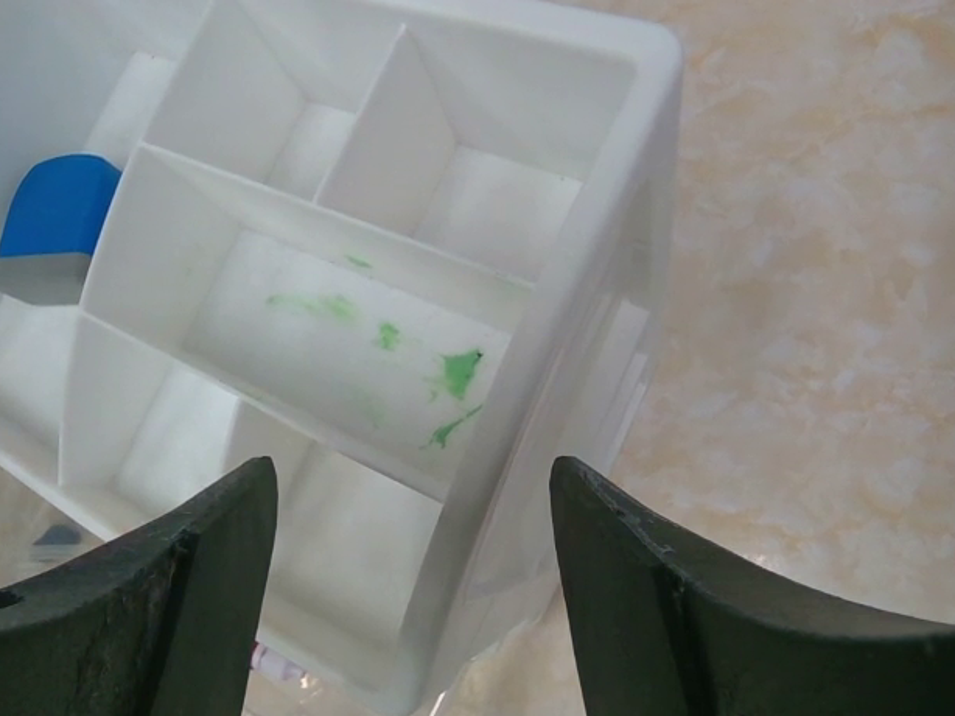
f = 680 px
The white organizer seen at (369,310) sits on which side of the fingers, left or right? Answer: left
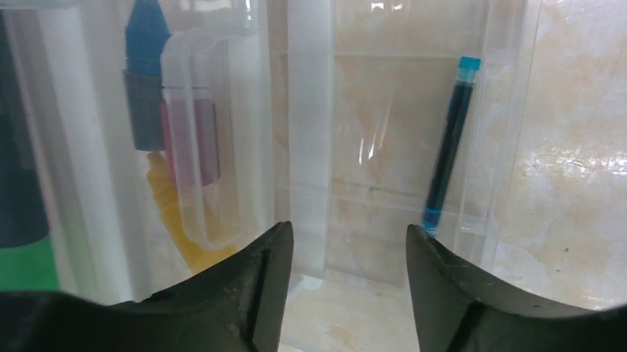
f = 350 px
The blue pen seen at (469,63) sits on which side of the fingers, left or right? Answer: right
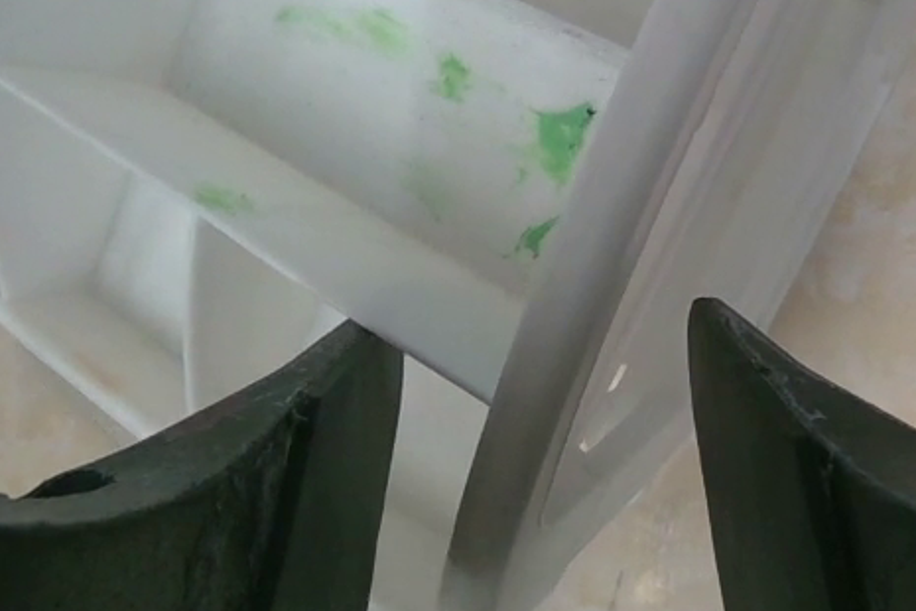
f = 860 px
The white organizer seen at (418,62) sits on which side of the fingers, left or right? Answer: left
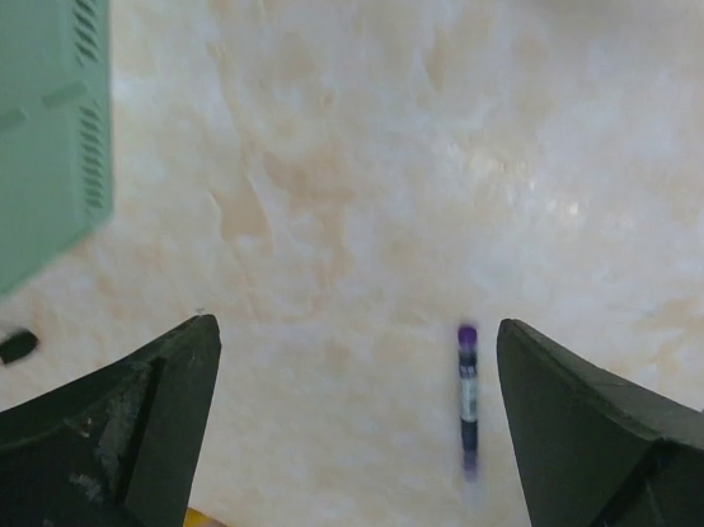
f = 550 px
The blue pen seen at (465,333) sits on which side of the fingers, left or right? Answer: right
